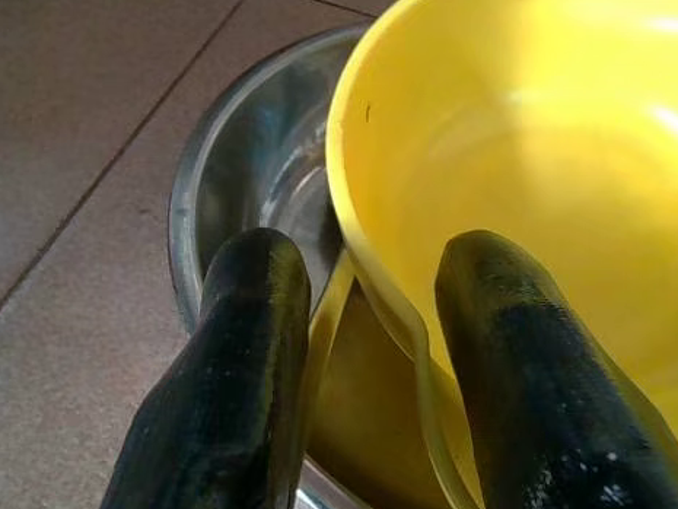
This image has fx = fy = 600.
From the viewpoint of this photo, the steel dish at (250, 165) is 16.7 centimetres away.
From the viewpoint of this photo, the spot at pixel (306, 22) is 23.2 centimetres away.
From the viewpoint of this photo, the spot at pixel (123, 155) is 17.8 centimetres away.
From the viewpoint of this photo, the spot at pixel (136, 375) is 13.7 centimetres away.
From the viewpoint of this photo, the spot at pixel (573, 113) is 17.5 centimetres away.
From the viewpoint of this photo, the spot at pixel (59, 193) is 16.7 centimetres away.
